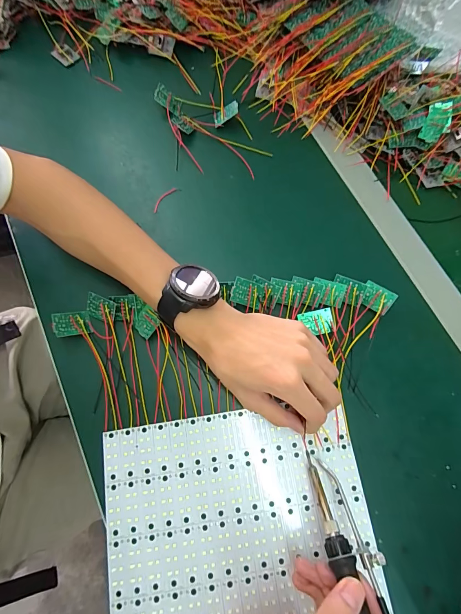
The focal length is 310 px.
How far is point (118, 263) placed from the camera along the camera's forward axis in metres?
0.294

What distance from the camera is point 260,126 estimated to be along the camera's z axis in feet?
1.381

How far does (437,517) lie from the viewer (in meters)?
0.293

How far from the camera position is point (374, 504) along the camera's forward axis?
0.974 ft

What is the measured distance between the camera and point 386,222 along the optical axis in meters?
0.386

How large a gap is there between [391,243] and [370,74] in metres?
0.212

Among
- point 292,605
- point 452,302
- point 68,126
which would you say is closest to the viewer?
point 292,605

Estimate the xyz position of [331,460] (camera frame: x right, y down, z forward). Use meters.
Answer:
(0.099, 0.149, 0.306)

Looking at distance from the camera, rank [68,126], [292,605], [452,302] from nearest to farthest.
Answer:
[292,605] < [452,302] < [68,126]

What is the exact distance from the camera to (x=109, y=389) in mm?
320

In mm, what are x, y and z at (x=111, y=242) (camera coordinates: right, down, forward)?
(-112, -61, 296)

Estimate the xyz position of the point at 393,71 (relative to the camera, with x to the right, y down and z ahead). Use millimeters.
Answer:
(223, -321, 430)

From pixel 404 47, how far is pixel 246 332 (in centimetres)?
41.6

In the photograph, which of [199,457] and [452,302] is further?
[452,302]

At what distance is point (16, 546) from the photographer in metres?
0.418

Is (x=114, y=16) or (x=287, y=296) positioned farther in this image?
(x=114, y=16)

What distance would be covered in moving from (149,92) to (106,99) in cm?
6.5

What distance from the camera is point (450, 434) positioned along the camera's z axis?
0.315 meters

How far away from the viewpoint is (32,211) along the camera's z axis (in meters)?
0.305

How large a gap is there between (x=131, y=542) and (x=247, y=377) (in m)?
0.184

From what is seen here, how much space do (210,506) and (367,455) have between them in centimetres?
15.9

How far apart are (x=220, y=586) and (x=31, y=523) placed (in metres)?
0.276
